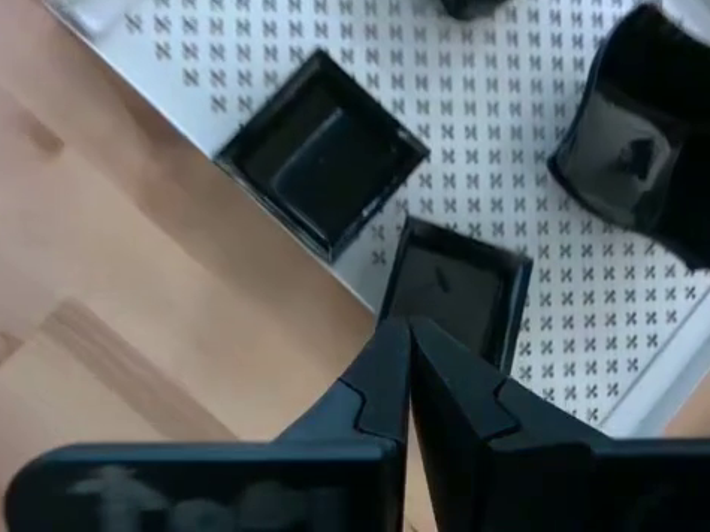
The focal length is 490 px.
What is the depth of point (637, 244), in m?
0.236
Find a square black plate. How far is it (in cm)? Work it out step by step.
Position in the image: (323, 156)
Endpoints: (267, 103), (379, 208)
Size in pixels = √((379 - 267)² + (208 - 103)²) = 154 px
Physical size ≈ 6.1 cm
Distance from the camera = focal length · physical size / size in pixels = 490 · 6.1 / 154 = 19.4 cm
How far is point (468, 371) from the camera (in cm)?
7.8
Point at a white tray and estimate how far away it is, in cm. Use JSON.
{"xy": [633, 325], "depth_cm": 23.4}
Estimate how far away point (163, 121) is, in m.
0.208
